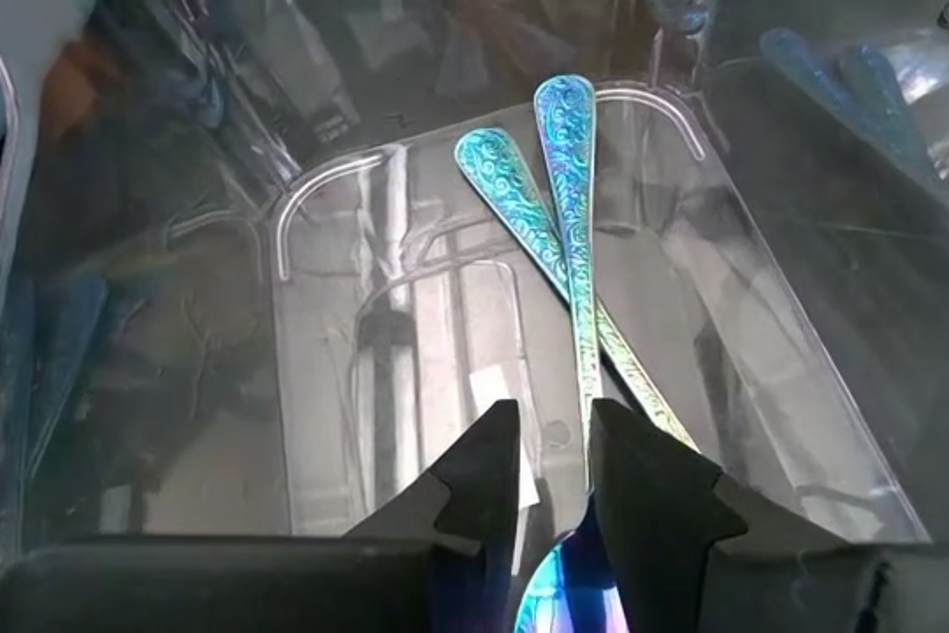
**Is the gripper's aim off the iridescent utensil near (487, 155) by no more than 2cm?
A) No B) Yes**
A) No

**What depth would a depth sensor at the camera report for the iridescent utensil near (487, 155)?
A) 1.9cm B) 4.2cm C) 19.9cm D) 9.1cm**
C) 19.9cm

